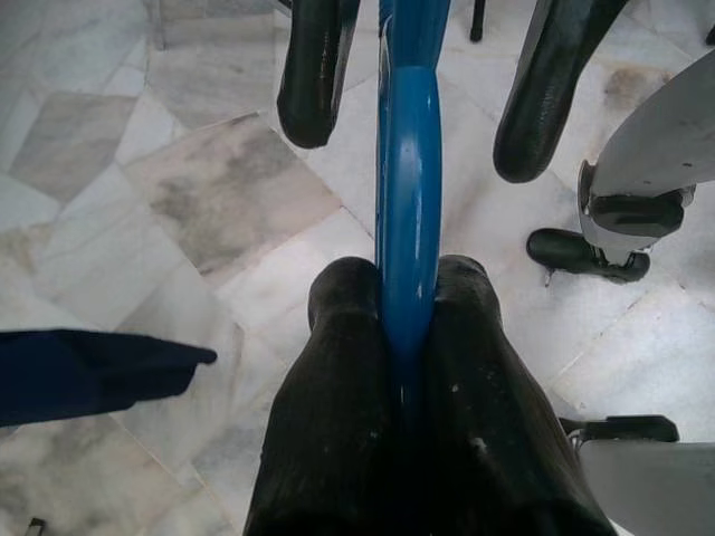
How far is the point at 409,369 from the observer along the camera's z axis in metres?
0.070

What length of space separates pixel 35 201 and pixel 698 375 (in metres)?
1.345

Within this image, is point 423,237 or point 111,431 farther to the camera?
point 111,431

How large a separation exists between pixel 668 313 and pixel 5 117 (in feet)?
4.810

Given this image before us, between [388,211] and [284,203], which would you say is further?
[284,203]

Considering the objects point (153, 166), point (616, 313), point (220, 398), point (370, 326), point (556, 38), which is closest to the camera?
point (370, 326)

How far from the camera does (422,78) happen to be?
7.8 centimetres

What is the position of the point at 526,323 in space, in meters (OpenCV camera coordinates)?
(0.273, 0.086, 0.747)

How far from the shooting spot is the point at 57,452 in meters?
0.902

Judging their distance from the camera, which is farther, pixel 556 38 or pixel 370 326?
pixel 556 38

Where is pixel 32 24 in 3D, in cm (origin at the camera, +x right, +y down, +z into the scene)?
(-82.1, -61.7, 110.3)

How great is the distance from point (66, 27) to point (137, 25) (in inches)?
7.91

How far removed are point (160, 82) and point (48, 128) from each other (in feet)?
0.983

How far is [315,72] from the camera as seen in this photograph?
0.383 ft

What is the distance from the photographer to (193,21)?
1007 millimetres

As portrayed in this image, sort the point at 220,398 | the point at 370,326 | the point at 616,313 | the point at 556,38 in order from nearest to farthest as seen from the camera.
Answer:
the point at 370,326 < the point at 556,38 < the point at 616,313 < the point at 220,398

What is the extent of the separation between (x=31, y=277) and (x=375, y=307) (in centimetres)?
116.7

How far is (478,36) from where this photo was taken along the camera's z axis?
34.10 inches

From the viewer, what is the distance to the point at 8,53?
1.104 m

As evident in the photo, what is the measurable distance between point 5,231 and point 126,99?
413 mm

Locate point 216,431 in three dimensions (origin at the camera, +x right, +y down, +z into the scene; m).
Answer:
(-0.274, 0.298, 0.834)

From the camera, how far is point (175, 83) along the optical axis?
3.240ft

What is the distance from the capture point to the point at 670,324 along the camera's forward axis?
2.324 ft
